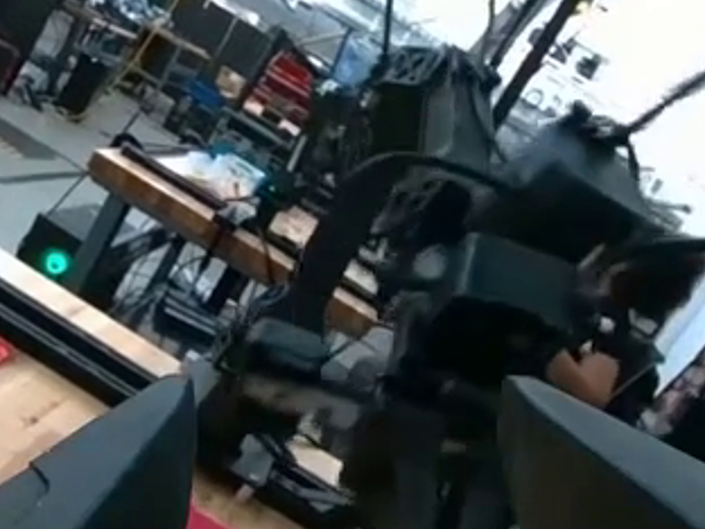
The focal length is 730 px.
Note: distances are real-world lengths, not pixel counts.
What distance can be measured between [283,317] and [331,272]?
0.193ft

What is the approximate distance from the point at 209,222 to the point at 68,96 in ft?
13.27

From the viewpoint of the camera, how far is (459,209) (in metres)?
0.39

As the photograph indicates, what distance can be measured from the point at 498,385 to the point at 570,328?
0.04 meters

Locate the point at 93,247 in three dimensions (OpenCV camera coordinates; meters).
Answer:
(-0.663, -0.043, 1.826)

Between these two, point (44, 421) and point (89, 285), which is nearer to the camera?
point (44, 421)

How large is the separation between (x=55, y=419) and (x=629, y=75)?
4.29 metres

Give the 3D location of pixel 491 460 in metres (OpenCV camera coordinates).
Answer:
(0.054, 0.077, 0.290)

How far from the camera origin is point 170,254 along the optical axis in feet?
9.15

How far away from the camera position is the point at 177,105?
5.14 m

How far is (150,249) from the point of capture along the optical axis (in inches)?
102.21

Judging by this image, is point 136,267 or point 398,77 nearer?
point 398,77

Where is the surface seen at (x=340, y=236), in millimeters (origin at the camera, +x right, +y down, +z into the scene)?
(-12, -25, 654)

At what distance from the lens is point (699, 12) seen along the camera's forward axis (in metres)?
4.13

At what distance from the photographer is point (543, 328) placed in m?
0.29

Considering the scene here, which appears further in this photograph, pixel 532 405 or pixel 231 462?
pixel 231 462

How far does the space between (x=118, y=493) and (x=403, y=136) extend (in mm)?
559

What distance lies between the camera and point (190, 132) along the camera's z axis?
5146mm

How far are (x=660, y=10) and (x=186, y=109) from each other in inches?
119.09

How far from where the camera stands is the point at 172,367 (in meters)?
0.82

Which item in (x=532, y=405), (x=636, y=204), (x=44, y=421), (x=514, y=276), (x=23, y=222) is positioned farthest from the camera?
(x=23, y=222)

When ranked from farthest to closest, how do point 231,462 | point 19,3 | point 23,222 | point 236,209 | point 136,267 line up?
point 19,3, point 23,222, point 136,267, point 236,209, point 231,462

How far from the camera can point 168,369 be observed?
80.9cm
